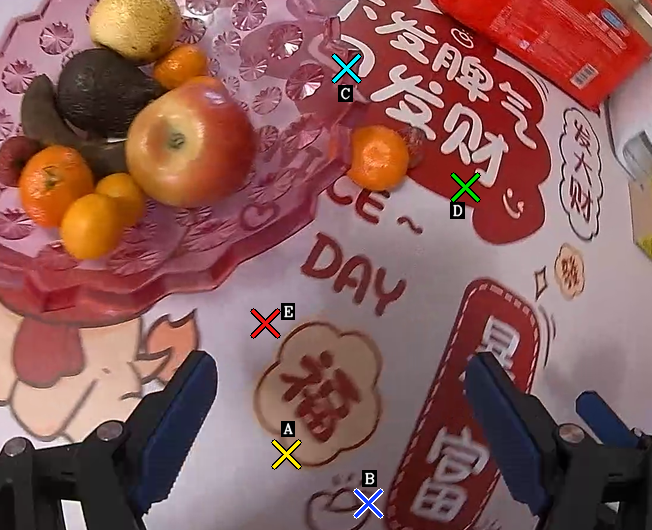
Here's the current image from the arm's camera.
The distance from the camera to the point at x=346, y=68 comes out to 21 cm.
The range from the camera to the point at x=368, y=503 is 21 cm.
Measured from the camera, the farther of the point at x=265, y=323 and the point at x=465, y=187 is the point at x=465, y=187.
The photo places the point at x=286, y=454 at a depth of 21 cm.
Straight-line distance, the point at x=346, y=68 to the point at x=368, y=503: 28 cm.
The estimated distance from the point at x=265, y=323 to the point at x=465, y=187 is 20 cm.
